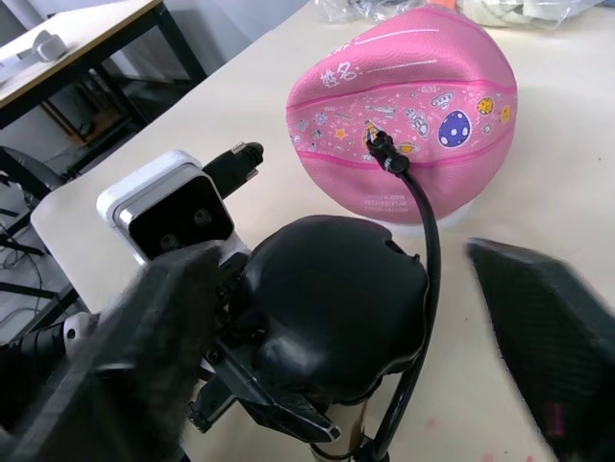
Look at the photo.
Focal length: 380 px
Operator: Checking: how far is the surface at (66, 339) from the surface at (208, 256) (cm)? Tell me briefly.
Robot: Somewhere around 22.4 centimeters.
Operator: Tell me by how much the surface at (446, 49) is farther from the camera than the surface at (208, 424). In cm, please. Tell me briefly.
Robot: Looks like 7.5 centimeters.
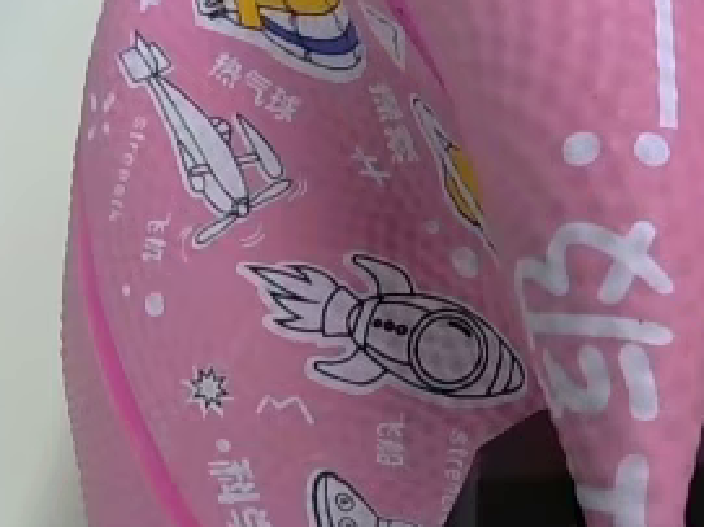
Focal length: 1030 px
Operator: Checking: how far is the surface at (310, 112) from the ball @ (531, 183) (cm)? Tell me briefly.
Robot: Somewhere around 6.4 centimeters.
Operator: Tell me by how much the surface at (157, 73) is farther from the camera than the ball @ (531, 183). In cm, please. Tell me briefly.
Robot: Looks like 6.9 centimeters.
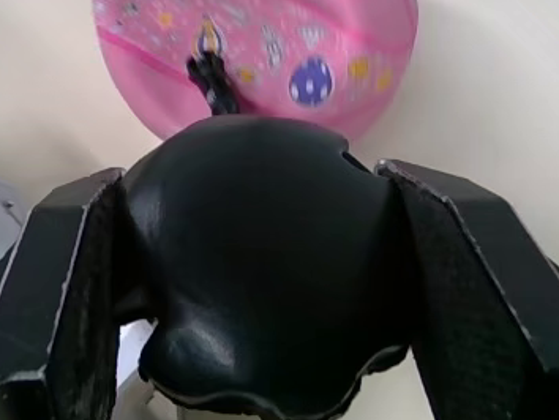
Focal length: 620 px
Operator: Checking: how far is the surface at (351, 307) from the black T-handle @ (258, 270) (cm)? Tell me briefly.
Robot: Somewhere around 1.2 centimeters.
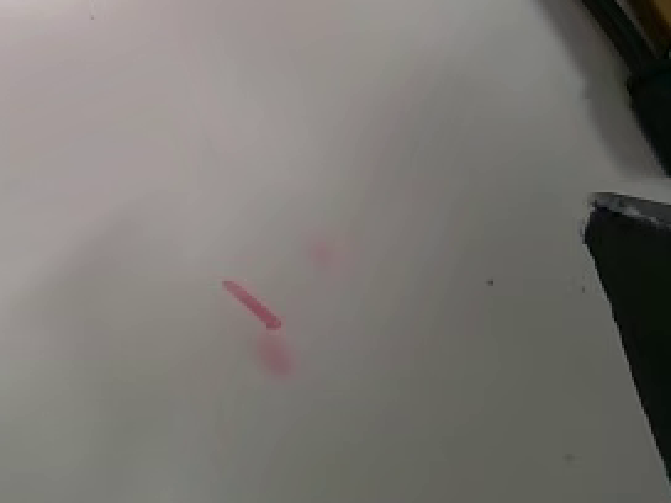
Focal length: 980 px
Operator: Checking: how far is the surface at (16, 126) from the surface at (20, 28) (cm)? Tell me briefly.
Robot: Somewhere around 3.3 centimeters.
